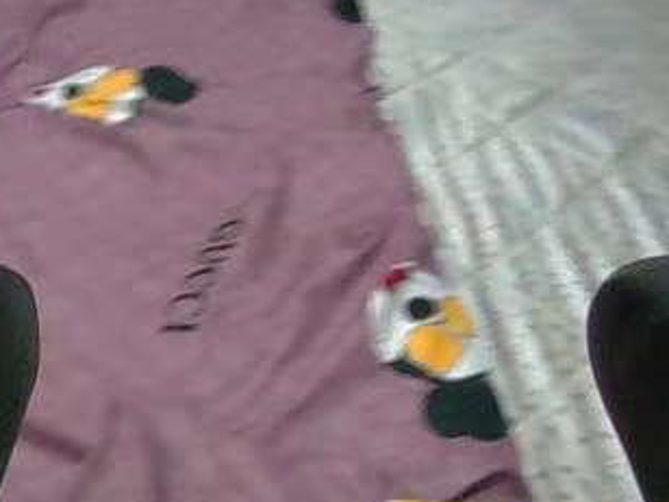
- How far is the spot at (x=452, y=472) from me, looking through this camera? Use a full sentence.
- The spot at (x=452, y=472) is at a depth of 17.6 in.
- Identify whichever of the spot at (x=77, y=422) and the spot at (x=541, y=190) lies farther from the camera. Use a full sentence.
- Looking at the spot at (x=77, y=422) and the spot at (x=541, y=190), the one further back is the spot at (x=541, y=190).
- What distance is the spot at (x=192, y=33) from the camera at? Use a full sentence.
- The spot at (x=192, y=33) lies at roughly 29.6 in from the camera.
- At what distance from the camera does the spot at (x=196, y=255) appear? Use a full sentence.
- In camera coordinates, the spot at (x=196, y=255) has a depth of 21.3 in.
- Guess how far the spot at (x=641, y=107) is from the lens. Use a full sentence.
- The estimated depth of the spot at (x=641, y=107) from the camera is 31.7 in.
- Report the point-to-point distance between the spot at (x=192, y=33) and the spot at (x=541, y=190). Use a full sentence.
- Measured in 3D, the distance from the spot at (x=192, y=33) to the spot at (x=541, y=190) is 12.6 in.
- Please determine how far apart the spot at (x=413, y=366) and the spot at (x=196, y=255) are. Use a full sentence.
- The 3D distance between the spot at (x=413, y=366) and the spot at (x=196, y=255) comes to 5.9 in.
